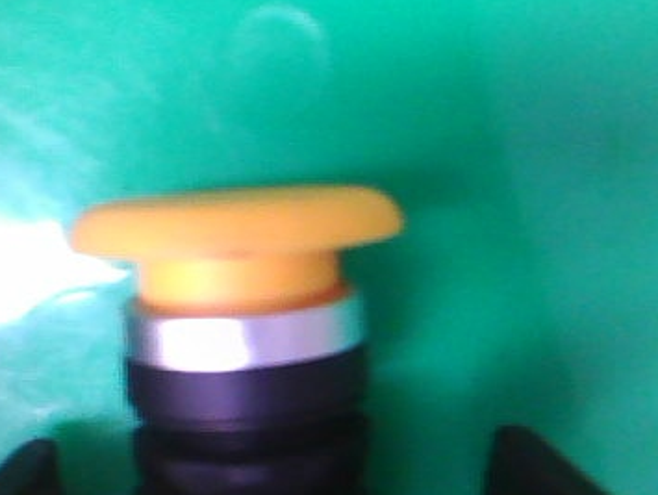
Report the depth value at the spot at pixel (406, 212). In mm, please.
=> 130 millimeters
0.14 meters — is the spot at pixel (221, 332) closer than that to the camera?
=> Yep
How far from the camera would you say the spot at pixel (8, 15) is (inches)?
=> 5 inches
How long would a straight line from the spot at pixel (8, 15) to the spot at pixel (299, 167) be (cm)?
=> 4 centimeters
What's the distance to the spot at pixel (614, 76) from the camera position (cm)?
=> 13 centimeters
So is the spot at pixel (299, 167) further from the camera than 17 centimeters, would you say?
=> Nope
